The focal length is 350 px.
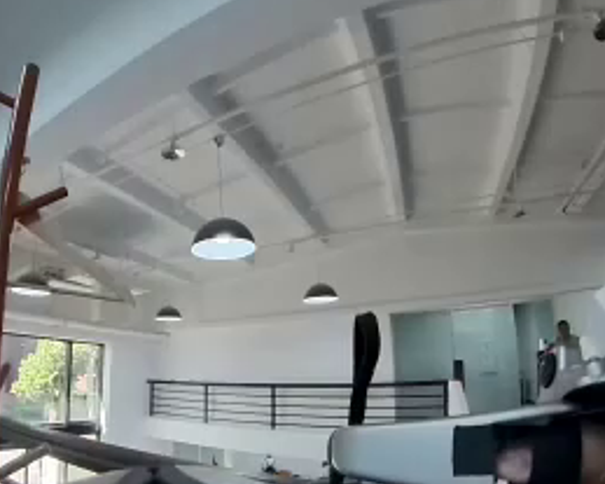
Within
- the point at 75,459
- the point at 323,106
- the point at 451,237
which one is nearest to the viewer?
the point at 75,459

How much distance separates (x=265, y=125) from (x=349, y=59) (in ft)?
3.52

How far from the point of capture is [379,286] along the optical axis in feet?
21.11

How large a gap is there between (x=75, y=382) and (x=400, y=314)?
19.366ft

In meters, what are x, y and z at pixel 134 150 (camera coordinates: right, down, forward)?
(-1.732, -1.054, 3.523)

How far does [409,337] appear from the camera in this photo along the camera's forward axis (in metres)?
6.42

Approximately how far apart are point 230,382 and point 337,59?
544.5 cm

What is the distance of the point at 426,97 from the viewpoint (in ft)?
12.89

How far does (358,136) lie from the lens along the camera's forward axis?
14.246ft

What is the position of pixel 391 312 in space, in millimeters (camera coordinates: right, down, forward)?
(1548, 1158, 6374)

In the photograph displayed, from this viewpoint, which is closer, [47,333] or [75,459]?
[75,459]

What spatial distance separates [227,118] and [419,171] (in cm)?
297.9

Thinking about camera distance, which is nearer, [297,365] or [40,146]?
[40,146]

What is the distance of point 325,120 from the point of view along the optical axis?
13.051ft

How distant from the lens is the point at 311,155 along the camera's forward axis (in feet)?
14.75

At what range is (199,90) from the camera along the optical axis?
10.163ft

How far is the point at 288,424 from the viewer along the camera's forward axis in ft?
19.35

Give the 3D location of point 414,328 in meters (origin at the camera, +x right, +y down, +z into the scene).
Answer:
(2.008, 1.444, 6.472)

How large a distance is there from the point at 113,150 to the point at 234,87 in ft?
4.79

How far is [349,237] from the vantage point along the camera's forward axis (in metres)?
6.44

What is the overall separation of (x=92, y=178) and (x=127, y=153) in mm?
503

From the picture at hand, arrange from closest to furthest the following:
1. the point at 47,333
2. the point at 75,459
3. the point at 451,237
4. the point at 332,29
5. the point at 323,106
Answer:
the point at 75,459, the point at 332,29, the point at 323,106, the point at 47,333, the point at 451,237

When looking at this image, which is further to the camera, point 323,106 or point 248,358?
point 248,358
